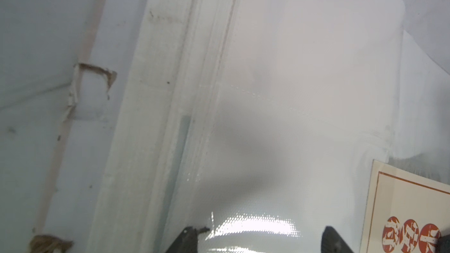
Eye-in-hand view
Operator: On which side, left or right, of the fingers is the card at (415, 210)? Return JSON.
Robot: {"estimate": "right"}
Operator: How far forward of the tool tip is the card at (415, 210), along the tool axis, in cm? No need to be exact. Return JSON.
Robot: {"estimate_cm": 7}
